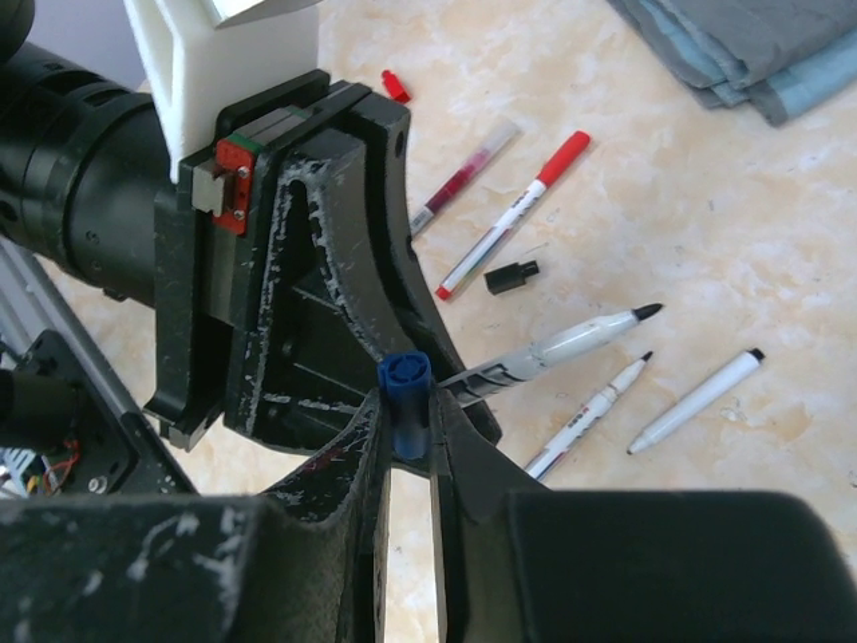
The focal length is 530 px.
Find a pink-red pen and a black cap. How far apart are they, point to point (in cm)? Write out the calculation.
Pink-red pen: pixel (572, 148), depth ≈ 33.6 cm
Black cap: pixel (506, 277), depth ≈ 32.8 cm
Gap in the image plane ≈ 9.5 cm
Depth gap = 33.6 - 32.8 = 0.8 cm
Straight-line distance = sqrt(gap in the image plane^2 + depth gap^2) = sqrt(9.5^2 + 0.8^2) = 9.5 cm
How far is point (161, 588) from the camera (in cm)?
3.0
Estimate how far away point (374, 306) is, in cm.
13.7
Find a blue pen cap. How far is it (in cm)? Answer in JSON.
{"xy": [406, 371], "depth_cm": 13.3}
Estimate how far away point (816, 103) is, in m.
0.289
